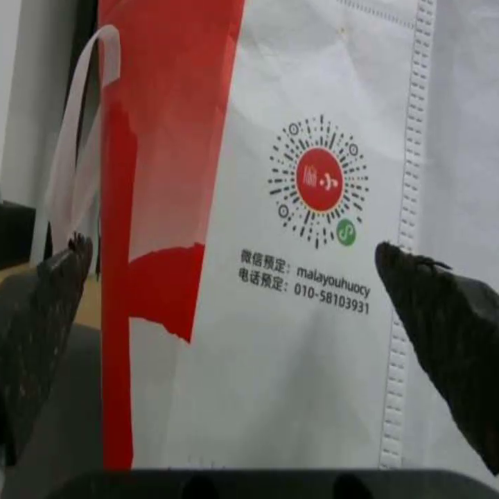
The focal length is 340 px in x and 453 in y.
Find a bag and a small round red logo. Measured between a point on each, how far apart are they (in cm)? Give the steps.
Bag: pixel (264, 151), depth ≈ 15.0 cm
Small round red logo: pixel (319, 177), depth ≈ 15.1 cm
Gap in the image plane ≈ 2.7 cm
Depth gap = 15.1 − 15.0 = 0.1 cm
Distance = √(gap in the image plane² + depth gap²) = √(2.7² + 0.1²) = 2.7 cm
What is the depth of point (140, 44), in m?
0.187
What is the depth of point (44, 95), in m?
0.888
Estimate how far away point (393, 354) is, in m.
0.146
